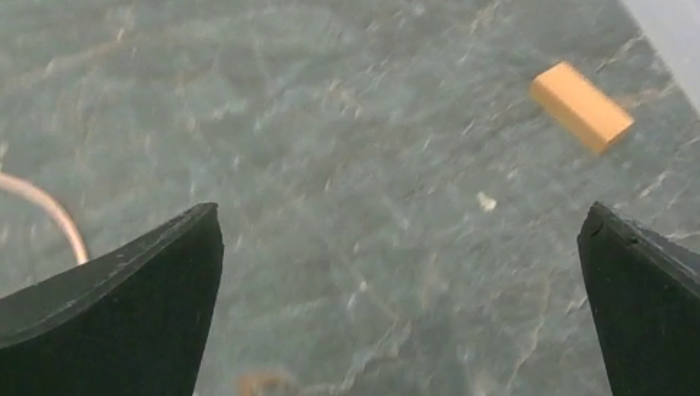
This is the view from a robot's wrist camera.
### Is the point at (548, 257) further back in the scene than the point at (43, 376)? (yes/no)
yes

### Is the point at (624, 102) further back in the scene than the point at (699, 250)? (yes/no)
yes

### Is the point at (108, 314) further back in the scene than the point at (501, 274)? (yes/no)
no

